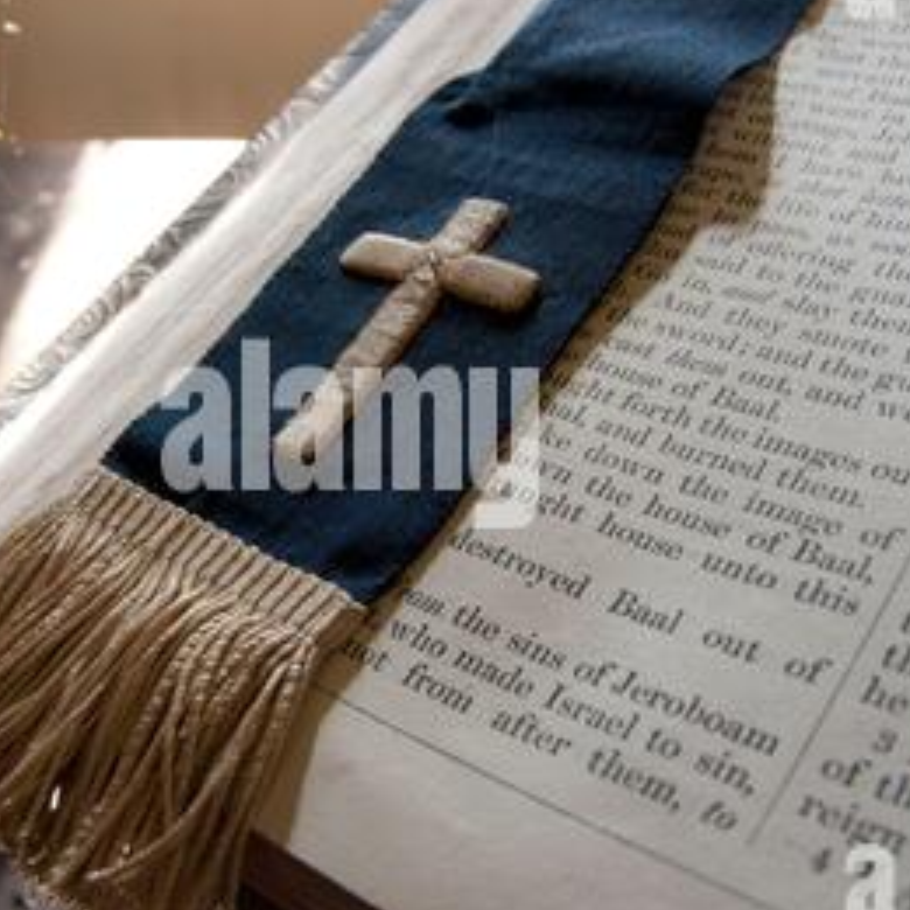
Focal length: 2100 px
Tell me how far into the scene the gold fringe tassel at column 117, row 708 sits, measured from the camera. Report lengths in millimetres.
Maybe 315 mm.
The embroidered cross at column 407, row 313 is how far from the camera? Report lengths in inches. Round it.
It's roughly 14 in from the lens.
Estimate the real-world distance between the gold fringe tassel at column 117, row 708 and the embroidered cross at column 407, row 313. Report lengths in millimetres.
Approximately 85 mm.
